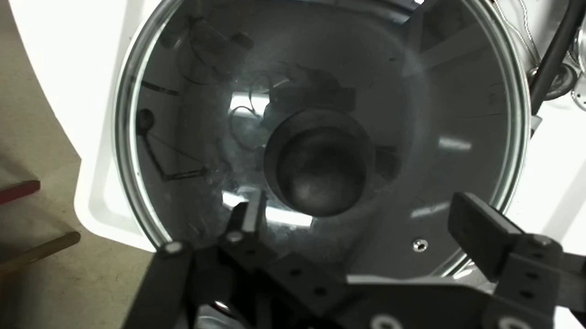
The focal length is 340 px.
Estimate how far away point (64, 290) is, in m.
1.23
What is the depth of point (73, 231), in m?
1.17
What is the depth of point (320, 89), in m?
0.30
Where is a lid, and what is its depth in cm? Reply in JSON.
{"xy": [340, 104], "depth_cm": 30.4}
